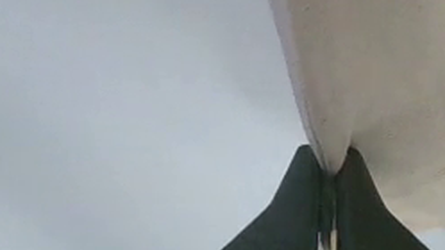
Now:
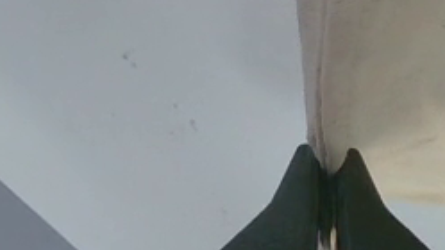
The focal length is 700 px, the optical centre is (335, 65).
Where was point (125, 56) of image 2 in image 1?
out of view
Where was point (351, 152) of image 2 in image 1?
on the gripper
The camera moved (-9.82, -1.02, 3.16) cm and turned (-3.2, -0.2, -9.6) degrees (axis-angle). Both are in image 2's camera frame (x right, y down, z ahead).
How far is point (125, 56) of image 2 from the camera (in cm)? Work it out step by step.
Same point in image 1: out of view, so can't triangulate
Estimated depth: about 21.5 cm
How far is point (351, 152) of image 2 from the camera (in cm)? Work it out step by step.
Same point in image 1: it moves with the camera, so can't triangulate
Estimated depth: about 13.9 cm
